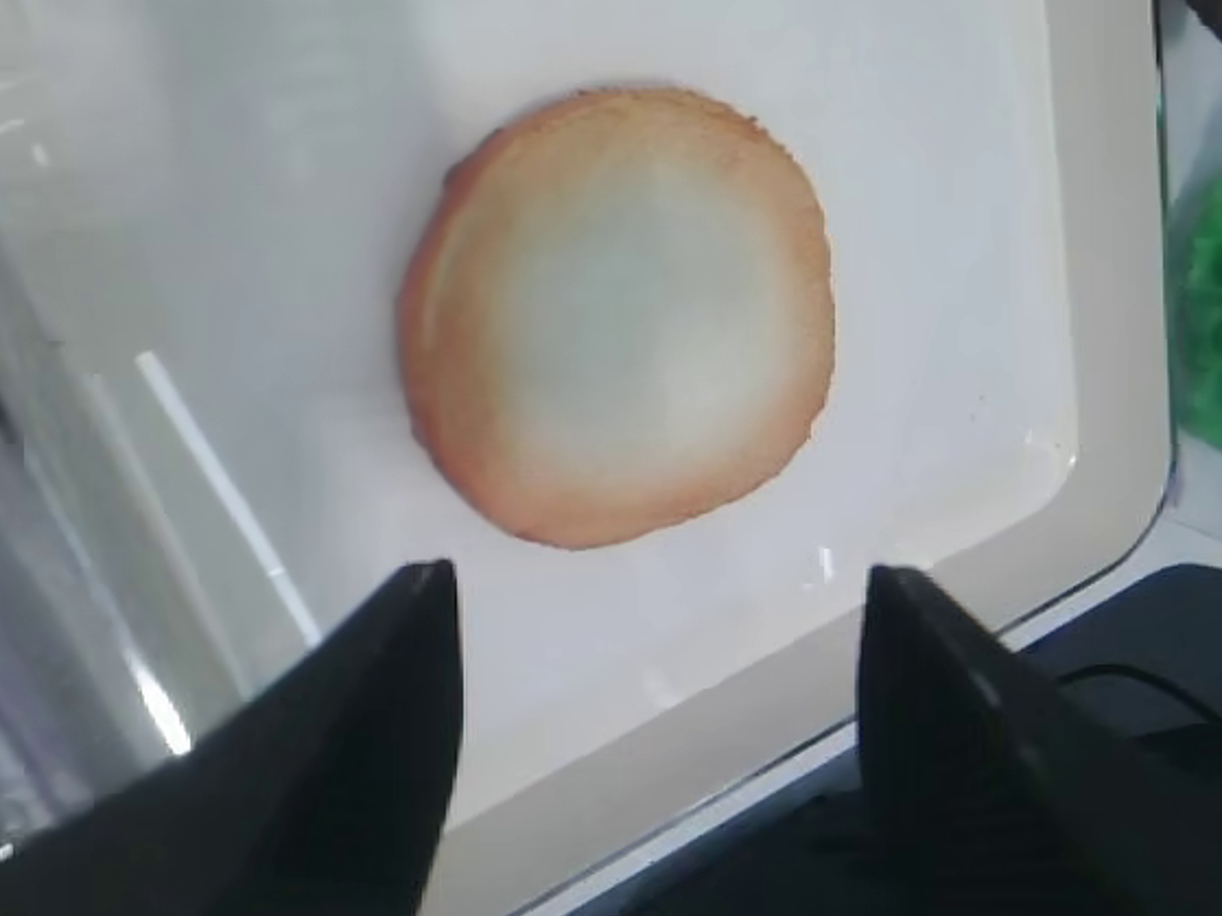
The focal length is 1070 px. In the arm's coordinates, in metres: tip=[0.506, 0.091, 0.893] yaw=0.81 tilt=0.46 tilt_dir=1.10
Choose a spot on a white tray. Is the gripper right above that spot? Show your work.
White tray: pixel (272, 60)
Going straight down, the gripper lands at: (436, 392)
Error right in the image ~ -0.024 m
Error up in the image ~ 0.061 m
Image right, in the arm's axes = (cos(yaw), sin(yaw)) = (cos(0.81), sin(0.81)) = (0.689, 0.724)
Image up, in the arm's axes = (-sin(yaw), cos(yaw)) = (-0.724, 0.689)
Move = error right * image right + error up * image up = -0.024 * (0.689, 0.724) + 0.061 * (-0.724, 0.689) = (-0.061, 0.025) m
Goal = tip + move = (0.506, 0.091) + (-0.061, 0.025) = (0.445, 0.116) m
Length of the move = sqrt((-0.061)**2 + 0.025**2) = 0.066 m
Lined up (within 0.02 m)? 0.066 >= 0.02, so no
